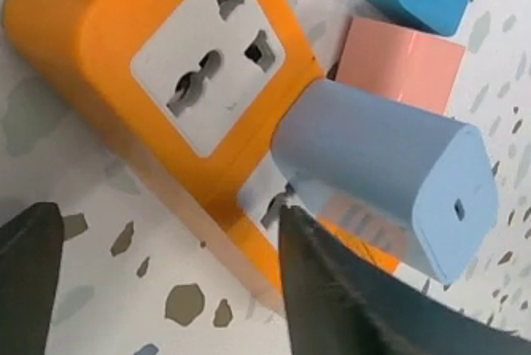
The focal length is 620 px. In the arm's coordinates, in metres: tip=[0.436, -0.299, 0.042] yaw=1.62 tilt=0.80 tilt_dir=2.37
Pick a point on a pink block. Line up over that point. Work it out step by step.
Pink block: pixel (406, 66)
Spot straight below the gripper: (113, 177)
Offset right in the picture ≈ 0.091 m
Offset up in the picture ≈ 0.023 m
Picture right, in the arm's axes = (cos(yaw), sin(yaw)) = (cos(1.62), sin(1.62)) = (-0.049, 0.999)
Picture up, in the arm's axes = (-sin(yaw), cos(yaw)) = (-0.999, -0.049)
Move = offset right × picture right + offset up × picture up = 0.091 × (-0.049, 0.999) + 0.023 × (-0.999, -0.049) = (-0.027, 0.090) m
Goal = tip + move = (0.436, -0.299) + (-0.027, 0.090) = (0.409, -0.209) m
Length of the move = √((-0.027)² + 0.090²) = 0.094 m
Lined up before moving (within 0.02 m)? 0.094 ≥ 0.02, so no
